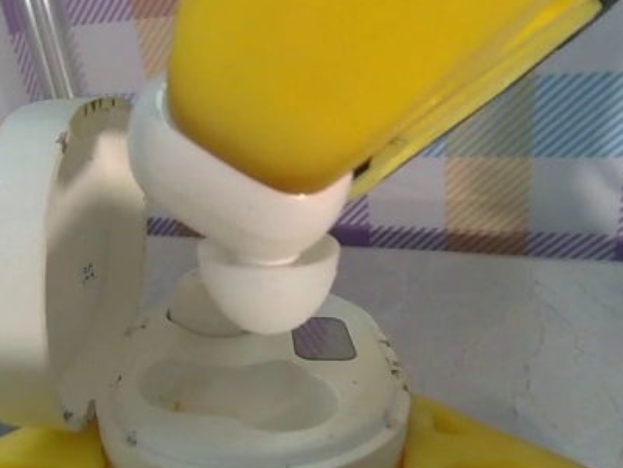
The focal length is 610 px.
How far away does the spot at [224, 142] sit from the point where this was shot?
4.6 cm

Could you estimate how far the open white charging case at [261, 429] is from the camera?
6.5 cm

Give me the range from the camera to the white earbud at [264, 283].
6.4 cm

